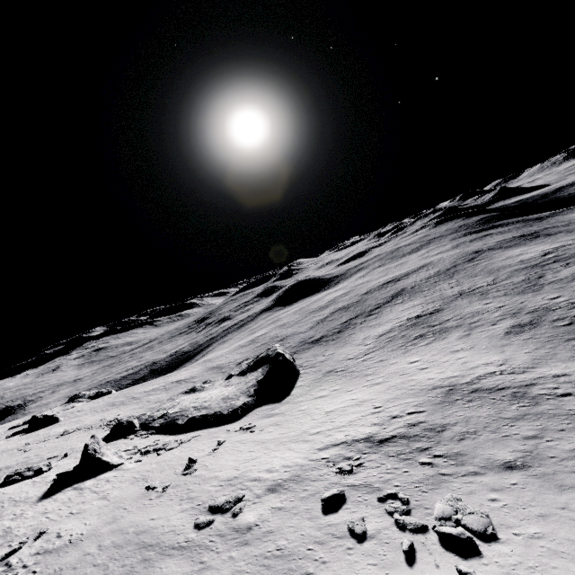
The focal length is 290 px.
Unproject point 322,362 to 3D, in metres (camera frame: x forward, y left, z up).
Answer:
(51.09, -6.15, -13.33)

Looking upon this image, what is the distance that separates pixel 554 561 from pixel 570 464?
607 centimetres

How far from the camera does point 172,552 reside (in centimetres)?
1361

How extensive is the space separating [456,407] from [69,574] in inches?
959

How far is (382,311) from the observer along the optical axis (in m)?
63.6

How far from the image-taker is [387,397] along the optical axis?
86.7 feet

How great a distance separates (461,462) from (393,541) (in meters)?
6.69

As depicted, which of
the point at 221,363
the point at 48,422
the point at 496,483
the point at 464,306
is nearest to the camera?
the point at 496,483

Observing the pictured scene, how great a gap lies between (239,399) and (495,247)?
253 feet

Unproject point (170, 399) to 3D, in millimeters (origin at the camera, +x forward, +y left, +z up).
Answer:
(51625, 21053, -20085)

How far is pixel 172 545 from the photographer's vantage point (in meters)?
14.1

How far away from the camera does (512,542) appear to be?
423 inches

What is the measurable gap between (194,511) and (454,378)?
22669mm

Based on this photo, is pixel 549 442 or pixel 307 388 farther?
pixel 307 388

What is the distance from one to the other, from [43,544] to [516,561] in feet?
74.6

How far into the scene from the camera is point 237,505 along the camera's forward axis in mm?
16094

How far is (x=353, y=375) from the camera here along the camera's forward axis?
123 ft

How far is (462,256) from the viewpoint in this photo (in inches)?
3088

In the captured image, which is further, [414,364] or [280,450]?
[414,364]

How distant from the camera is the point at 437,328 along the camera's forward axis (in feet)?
137

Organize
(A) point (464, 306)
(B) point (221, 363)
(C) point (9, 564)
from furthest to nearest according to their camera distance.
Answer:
(B) point (221, 363), (A) point (464, 306), (C) point (9, 564)

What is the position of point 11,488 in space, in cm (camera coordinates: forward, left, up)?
(2317, 2227, -1618)

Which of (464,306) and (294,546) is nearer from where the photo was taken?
(294,546)
